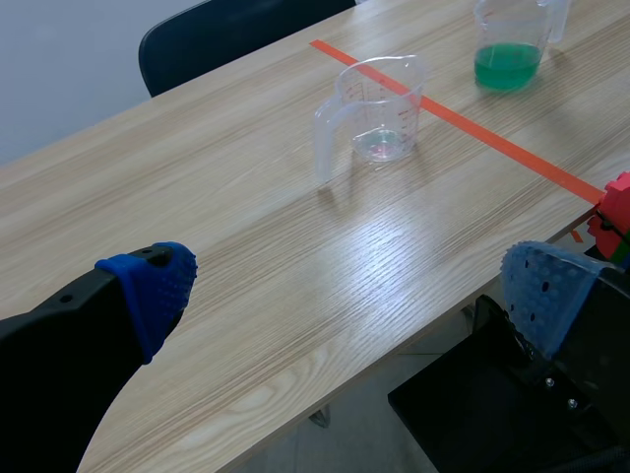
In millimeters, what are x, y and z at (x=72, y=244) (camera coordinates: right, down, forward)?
(-288, 0, 450)

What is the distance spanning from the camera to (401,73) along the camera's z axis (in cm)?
41.9

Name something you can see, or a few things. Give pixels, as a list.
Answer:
- red block (616,207)

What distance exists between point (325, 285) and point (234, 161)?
0.233 m

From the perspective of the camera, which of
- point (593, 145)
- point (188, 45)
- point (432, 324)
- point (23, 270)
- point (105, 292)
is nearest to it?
point (105, 292)

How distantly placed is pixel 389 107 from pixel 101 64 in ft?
2.676

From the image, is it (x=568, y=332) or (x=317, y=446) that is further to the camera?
(x=317, y=446)

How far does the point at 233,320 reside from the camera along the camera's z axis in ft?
1.137

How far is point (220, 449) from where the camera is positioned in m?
0.280

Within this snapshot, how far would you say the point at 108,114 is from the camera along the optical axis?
915 millimetres

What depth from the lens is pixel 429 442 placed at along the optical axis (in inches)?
18.40

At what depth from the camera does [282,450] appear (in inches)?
37.05

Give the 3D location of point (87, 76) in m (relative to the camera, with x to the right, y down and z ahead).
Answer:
(-0.517, -0.378, 0.857)

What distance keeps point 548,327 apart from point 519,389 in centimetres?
45.7

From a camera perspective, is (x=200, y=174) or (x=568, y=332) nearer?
(x=568, y=332)

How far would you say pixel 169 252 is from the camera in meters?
0.099

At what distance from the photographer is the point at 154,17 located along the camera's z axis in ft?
3.185

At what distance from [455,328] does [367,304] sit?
0.810 metres
